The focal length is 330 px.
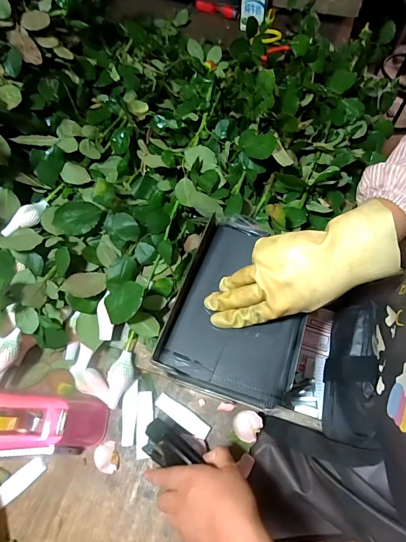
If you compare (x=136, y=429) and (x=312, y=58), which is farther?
(x=312, y=58)

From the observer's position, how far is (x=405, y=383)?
241 millimetres

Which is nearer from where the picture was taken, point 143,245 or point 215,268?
point 215,268

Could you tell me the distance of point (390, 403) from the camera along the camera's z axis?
9.85 inches

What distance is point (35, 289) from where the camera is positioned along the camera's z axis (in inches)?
19.58

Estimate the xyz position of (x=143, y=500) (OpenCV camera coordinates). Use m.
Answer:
(-0.077, 0.308, 0.471)

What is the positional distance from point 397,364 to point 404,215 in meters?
0.158

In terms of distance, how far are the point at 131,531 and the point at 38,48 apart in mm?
757

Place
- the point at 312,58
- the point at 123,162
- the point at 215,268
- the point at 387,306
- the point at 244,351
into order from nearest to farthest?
the point at 387,306, the point at 244,351, the point at 215,268, the point at 123,162, the point at 312,58

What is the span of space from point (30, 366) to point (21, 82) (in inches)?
17.91

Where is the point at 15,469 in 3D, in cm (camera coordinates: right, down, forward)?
(-25.4, 27.1, 49.7)

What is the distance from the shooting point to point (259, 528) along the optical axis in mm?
332

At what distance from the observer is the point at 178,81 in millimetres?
734

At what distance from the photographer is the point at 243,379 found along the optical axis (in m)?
0.374

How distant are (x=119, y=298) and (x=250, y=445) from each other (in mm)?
282

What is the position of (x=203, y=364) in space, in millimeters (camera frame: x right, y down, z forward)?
(2, 104, 379)

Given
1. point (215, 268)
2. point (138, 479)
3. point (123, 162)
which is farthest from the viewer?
point (123, 162)

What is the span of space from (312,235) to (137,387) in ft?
1.144

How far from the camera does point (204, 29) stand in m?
0.920

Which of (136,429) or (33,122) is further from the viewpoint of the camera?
(33,122)

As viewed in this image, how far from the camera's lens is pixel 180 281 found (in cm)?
52.6

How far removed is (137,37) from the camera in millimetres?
737

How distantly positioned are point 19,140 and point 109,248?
0.222 meters
